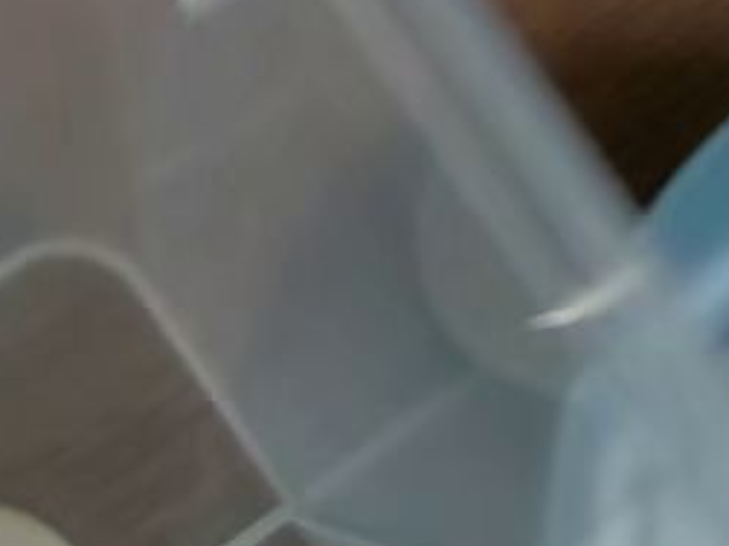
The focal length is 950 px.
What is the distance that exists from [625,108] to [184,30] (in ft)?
0.335

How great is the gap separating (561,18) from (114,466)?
14.4 centimetres

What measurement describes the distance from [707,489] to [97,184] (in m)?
0.147

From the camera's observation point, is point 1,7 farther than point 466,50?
No

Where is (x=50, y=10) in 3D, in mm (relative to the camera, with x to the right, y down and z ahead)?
(-69, -58, 206)

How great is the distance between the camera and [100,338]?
7.46 inches

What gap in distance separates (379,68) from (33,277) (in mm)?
90

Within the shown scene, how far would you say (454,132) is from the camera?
0.726 feet

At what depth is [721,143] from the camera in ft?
0.577

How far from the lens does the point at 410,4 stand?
8.86 inches

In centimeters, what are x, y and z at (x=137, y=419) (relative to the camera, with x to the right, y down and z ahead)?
(-4.6, 3.0, 18.7)

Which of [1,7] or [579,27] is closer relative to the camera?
[1,7]

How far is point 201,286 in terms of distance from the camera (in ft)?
0.652

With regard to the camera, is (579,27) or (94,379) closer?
(94,379)

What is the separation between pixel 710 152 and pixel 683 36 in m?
0.073

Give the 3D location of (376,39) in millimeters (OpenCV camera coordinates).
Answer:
(2, -52, 222)

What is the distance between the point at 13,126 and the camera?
0.652ft

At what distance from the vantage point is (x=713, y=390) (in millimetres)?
217

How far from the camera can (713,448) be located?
0.215 meters

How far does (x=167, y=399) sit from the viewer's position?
0.623 ft

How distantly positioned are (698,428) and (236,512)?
10.2 centimetres
